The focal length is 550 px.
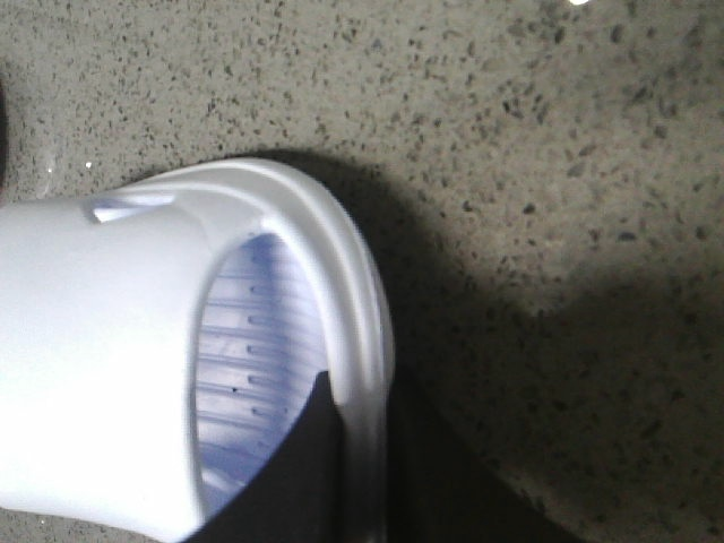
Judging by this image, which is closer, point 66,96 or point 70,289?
point 70,289

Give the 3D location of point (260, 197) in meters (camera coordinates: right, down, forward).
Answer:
(-0.025, -0.015, 0.131)

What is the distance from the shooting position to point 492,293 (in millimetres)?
122

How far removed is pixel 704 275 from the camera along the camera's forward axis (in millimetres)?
98

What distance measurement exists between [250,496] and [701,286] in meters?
0.083

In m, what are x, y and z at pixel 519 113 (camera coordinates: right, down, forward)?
(0.032, -0.030, 0.116)

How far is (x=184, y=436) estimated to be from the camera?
0.125 meters

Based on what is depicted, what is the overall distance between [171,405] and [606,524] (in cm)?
9.6

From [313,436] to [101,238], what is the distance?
0.317ft

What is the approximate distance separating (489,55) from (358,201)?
47 mm

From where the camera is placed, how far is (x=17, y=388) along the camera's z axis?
14.5 centimetres

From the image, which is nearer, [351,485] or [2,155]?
[351,485]

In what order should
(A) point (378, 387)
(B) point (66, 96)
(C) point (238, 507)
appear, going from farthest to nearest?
(B) point (66, 96) > (A) point (378, 387) > (C) point (238, 507)

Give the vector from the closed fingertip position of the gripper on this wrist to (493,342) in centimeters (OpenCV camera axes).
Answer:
(2.8, -1.4, 0.6)

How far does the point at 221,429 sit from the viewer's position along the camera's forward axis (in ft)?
0.523

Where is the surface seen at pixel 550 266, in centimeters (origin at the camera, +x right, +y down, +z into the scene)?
(3.8, 0.1, 11.4)

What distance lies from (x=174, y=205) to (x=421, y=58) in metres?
0.074

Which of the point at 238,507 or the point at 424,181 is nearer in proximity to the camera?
the point at 238,507

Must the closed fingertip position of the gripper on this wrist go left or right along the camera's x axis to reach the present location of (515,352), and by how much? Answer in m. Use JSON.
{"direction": "right", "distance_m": 0.032}

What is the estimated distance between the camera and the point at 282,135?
15.7cm

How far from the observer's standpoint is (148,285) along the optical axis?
0.137 m

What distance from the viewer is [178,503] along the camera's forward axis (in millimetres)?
129

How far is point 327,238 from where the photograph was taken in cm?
11.6

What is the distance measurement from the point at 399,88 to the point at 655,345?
0.257 feet

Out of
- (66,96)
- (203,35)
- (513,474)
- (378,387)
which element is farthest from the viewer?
(66,96)

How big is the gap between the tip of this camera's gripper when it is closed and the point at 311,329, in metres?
0.033

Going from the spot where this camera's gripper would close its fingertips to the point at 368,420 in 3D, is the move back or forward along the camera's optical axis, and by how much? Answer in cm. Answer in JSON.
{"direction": "back", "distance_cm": 2.3}
